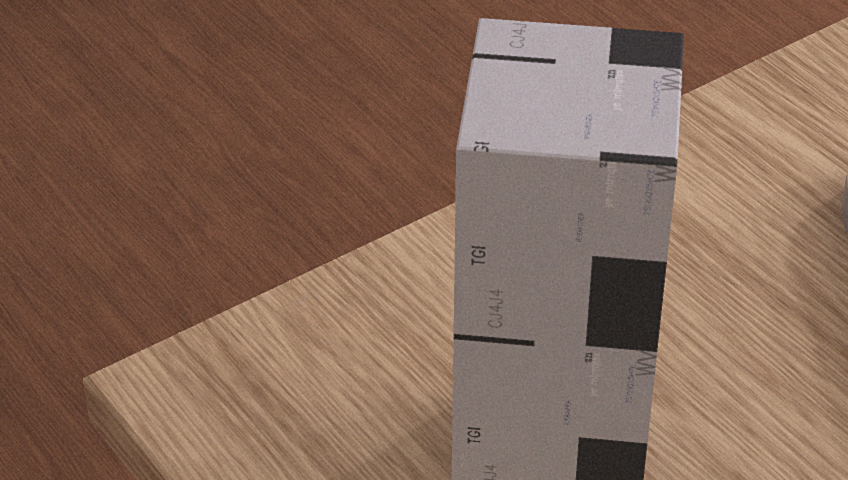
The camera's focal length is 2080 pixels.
I want the one farther from the camera, point column 624, row 416 or point column 219, row 65.
point column 219, row 65

Looking at this photo, what's the depth of the box at column 561, row 248, in inches? Digits only.
27.3

Compute the depth of point column 175, row 12 in camera coordinates. Report lengths in inches. Digits only.
84.7

Could you tell me how far apart point column 839, row 60 and point column 624, row 416 really are, in inches? Digits only.
13.3

How far back from the lens is point column 626, row 390, in inches? Digits only.
29.0

how far away is point column 839, row 60 from the camera in this shot
Report lengths in inches. Digits only.
40.0

Range to point column 675, row 274, in inches? Digits only.
35.5

